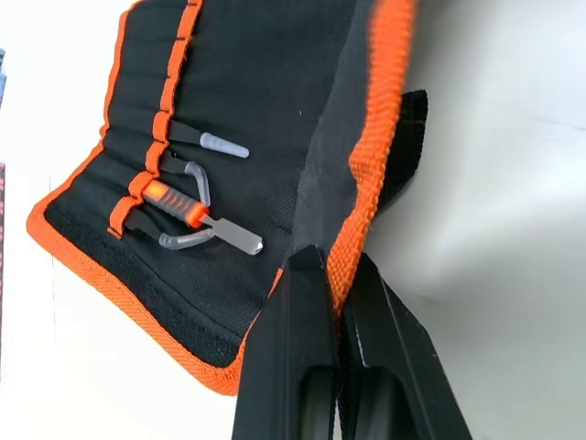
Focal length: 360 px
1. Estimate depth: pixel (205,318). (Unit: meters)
0.134
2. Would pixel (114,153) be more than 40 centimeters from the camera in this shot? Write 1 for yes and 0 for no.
0
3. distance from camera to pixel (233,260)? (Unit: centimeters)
13.5
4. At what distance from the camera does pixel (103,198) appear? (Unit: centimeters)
16.9
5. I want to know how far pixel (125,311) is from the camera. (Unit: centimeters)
15.5
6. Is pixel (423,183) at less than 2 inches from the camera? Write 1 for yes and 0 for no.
0
